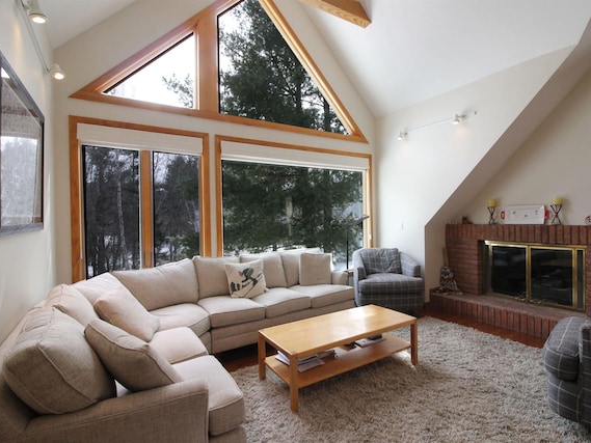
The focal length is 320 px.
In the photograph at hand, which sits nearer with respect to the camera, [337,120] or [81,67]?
[81,67]

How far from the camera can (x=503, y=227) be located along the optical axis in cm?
389

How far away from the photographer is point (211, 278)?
3387 millimetres

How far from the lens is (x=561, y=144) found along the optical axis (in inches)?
137

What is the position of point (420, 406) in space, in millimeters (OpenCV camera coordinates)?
(825, 1220, 2103)

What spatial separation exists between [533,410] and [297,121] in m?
3.82

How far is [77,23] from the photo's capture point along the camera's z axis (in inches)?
115

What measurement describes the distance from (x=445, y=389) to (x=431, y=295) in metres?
2.20

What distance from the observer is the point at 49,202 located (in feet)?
9.03

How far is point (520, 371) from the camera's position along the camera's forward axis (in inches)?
97.3

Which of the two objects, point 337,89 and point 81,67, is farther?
point 337,89

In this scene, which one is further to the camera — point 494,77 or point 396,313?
point 494,77

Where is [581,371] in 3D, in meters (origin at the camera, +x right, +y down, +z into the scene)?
(1.62, 0.85, 1.76)

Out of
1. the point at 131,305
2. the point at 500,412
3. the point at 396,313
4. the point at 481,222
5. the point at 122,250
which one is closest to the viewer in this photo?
the point at 500,412

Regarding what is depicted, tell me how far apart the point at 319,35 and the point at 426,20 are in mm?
1570

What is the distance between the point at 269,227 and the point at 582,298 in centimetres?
360

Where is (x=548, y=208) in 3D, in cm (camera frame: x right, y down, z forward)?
(291, -16, 359)

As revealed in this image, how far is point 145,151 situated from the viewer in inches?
134

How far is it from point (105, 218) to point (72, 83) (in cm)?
128

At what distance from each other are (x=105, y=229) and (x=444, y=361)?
133 inches

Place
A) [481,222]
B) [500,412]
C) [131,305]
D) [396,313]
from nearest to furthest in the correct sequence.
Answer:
[500,412] → [131,305] → [396,313] → [481,222]

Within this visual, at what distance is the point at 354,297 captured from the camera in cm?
408

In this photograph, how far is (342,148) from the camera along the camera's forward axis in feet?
15.6
